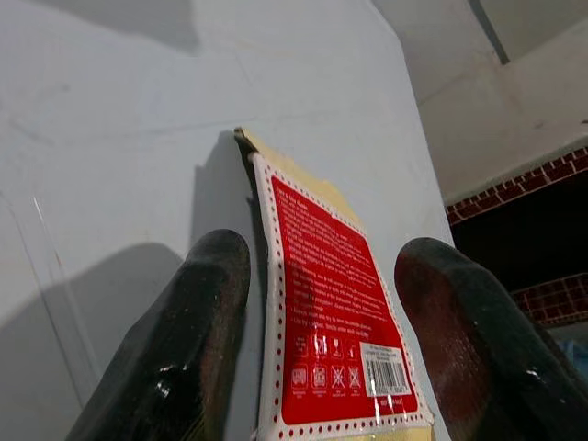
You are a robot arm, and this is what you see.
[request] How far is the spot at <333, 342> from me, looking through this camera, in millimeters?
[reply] About 118 millimeters from the camera.
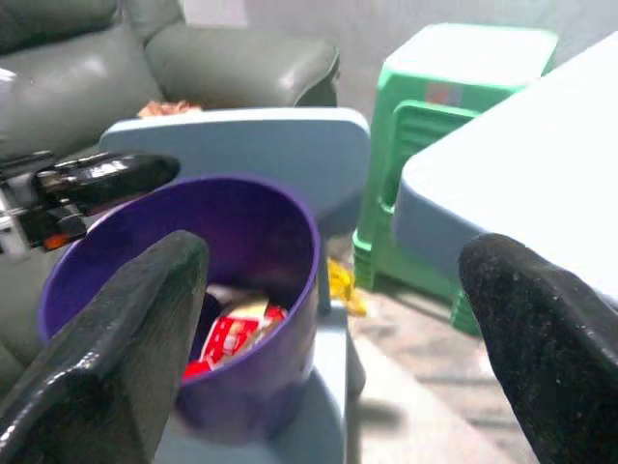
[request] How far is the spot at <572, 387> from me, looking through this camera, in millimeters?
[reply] About 62 millimeters from the camera.
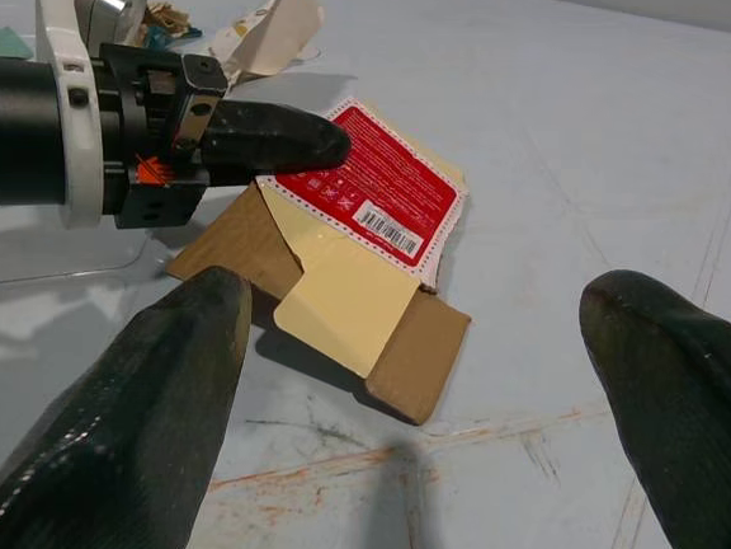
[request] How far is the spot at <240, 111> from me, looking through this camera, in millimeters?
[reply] About 196 millimeters from the camera.
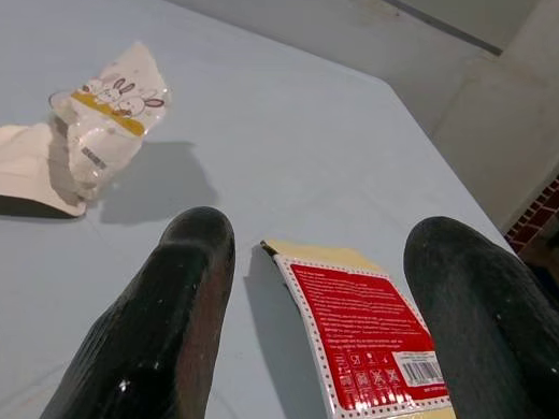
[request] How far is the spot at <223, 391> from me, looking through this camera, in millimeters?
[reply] About 183 millimeters from the camera.
